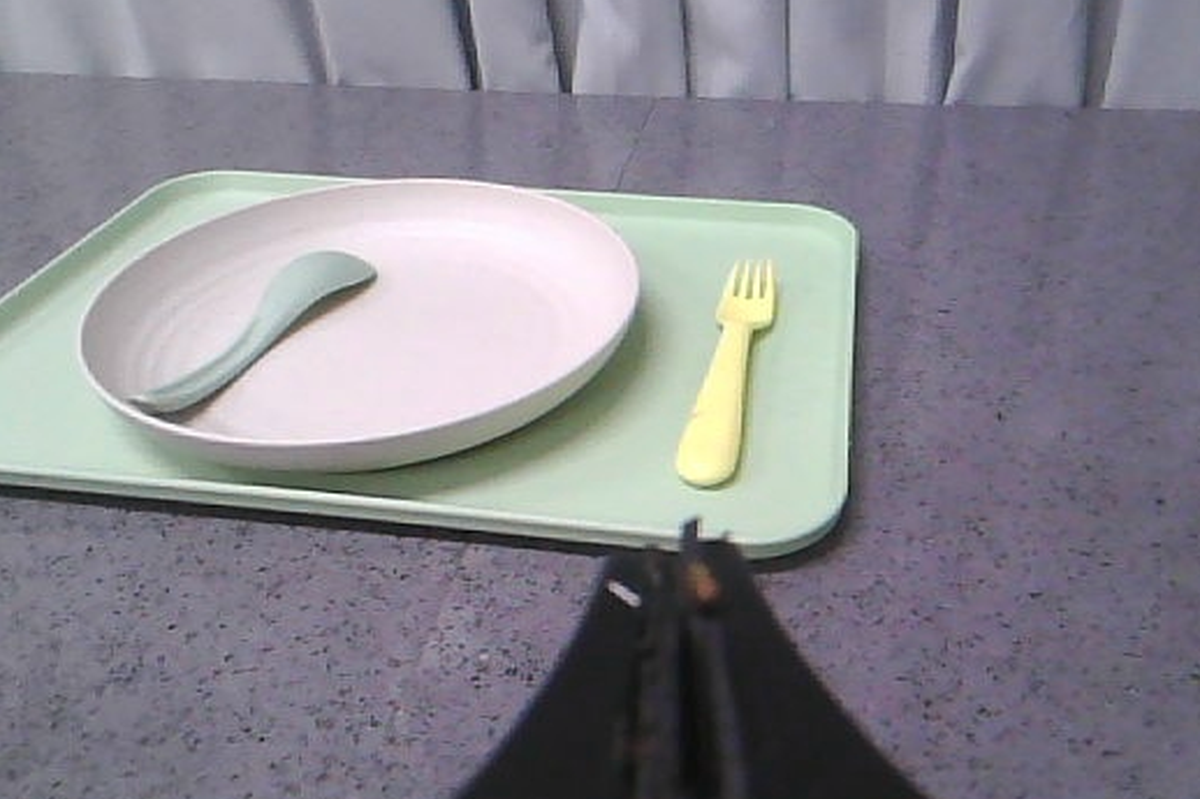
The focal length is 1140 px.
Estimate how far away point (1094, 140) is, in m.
0.70
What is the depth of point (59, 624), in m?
0.36
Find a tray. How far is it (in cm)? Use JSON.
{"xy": [15, 415], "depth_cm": 45.5}
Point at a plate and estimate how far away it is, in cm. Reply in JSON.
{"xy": [499, 306], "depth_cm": 52.1}
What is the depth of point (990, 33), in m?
0.73
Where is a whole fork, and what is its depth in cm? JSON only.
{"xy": [710, 450], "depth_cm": 41.5}
